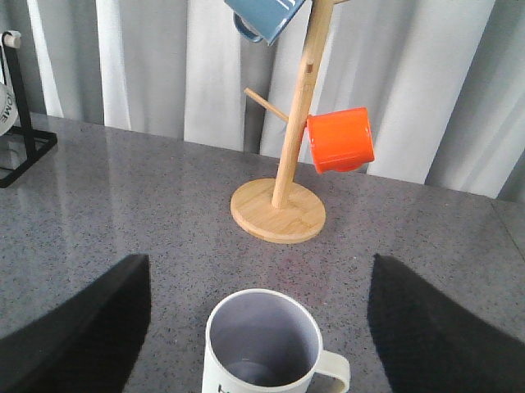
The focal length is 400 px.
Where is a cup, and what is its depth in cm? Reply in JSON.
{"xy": [341, 146], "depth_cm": 45.6}
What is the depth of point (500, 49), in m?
0.542
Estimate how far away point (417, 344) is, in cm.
8.4
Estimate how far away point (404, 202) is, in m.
0.624
